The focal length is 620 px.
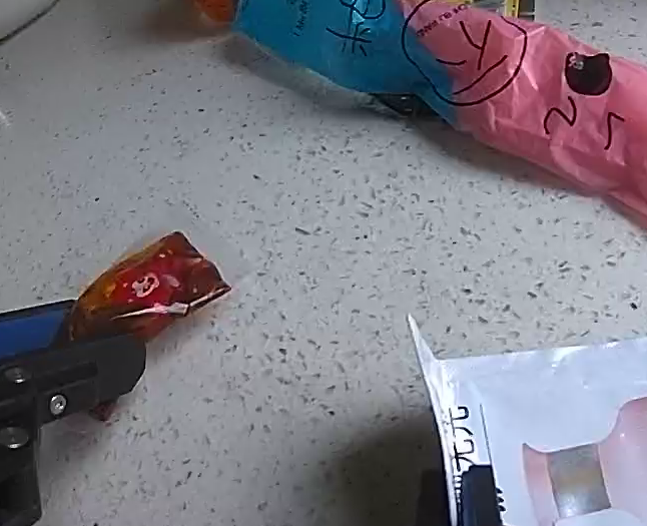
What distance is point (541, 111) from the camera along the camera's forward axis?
167 millimetres

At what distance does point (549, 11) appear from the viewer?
22.2cm

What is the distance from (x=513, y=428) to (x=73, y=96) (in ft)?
0.884

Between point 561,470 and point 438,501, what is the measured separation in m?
0.038

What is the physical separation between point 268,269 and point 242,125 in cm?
7.1

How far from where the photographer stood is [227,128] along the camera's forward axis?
23.2 centimetres

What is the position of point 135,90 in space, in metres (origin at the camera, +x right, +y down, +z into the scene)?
(-0.091, -0.081, 0.272)

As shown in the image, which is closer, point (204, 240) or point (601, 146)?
point (601, 146)

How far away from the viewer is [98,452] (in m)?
0.169

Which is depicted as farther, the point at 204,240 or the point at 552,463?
the point at 204,240

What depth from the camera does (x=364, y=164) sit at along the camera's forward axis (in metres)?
0.198

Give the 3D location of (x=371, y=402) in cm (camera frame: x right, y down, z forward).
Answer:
(1.2, 3.5, 15.1)

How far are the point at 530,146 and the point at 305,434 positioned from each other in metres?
0.103

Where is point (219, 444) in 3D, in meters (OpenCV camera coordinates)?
(-0.029, 0.048, 0.158)

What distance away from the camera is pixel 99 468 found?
6.54 inches

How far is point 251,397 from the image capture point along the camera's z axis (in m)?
0.163

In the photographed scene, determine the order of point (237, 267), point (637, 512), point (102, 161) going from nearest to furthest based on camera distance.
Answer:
point (637, 512) < point (237, 267) < point (102, 161)

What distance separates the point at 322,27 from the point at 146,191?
8.8 cm

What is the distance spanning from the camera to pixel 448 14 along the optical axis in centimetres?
17.4

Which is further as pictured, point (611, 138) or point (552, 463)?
point (611, 138)

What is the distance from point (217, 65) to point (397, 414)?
0.598ft

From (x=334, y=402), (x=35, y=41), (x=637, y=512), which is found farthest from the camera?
(x=35, y=41)

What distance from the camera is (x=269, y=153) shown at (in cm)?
21.5
